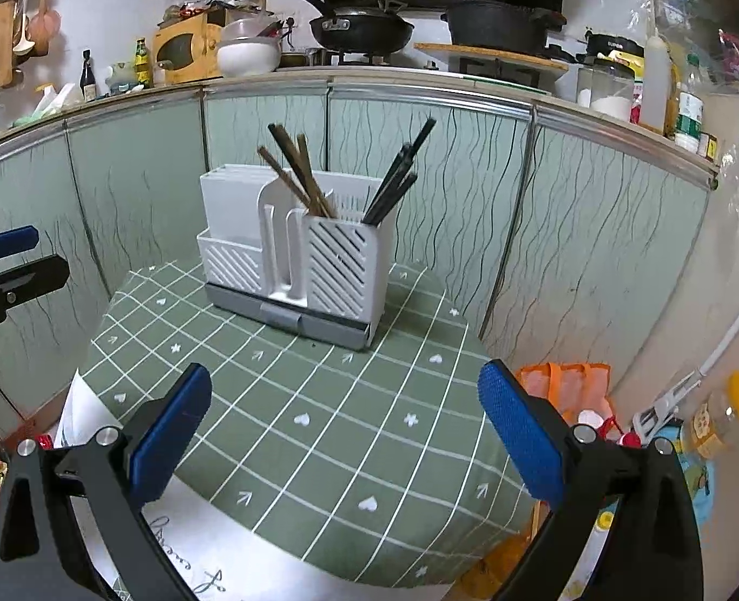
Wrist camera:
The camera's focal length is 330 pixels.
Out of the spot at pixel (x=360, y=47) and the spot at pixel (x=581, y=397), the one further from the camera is the spot at pixel (x=360, y=47).
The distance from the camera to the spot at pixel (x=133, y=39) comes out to 77.9 cm.
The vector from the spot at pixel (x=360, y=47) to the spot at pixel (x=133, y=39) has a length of 100.7 cm.
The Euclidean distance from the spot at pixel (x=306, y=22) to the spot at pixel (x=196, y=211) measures 94.1 cm.
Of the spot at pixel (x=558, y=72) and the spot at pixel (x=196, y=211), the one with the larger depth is the spot at pixel (x=196, y=211).
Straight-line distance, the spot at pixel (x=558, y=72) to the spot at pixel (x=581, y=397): 77.8 cm.
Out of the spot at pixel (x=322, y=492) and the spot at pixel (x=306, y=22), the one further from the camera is the spot at pixel (x=306, y=22).
